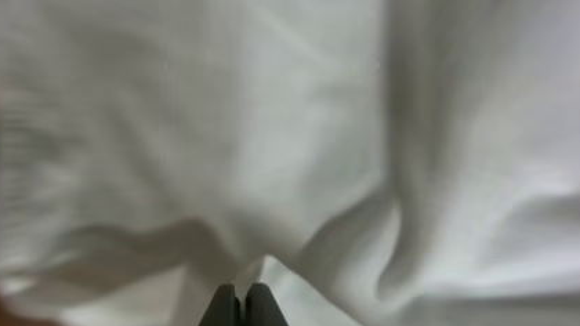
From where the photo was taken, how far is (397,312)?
14.0cm

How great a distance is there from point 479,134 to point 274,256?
70mm

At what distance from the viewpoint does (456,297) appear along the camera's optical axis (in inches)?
5.34

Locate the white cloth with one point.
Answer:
(261,272)

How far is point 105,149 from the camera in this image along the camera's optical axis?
0.148 metres

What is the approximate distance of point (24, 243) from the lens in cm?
16.3

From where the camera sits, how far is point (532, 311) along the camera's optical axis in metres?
0.132

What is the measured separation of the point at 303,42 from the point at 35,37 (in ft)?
0.302

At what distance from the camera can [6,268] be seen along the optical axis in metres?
0.167

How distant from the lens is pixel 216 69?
135 millimetres

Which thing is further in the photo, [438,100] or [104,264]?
[104,264]

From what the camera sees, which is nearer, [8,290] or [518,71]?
[518,71]

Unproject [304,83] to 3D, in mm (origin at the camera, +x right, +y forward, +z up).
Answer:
(4, 132, 23)

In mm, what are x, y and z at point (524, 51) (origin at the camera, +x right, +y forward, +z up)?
(60, 120, 29)

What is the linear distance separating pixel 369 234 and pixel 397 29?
5.9 cm

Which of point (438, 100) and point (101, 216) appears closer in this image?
point (438, 100)

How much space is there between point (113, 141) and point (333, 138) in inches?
2.88

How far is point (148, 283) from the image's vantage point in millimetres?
156
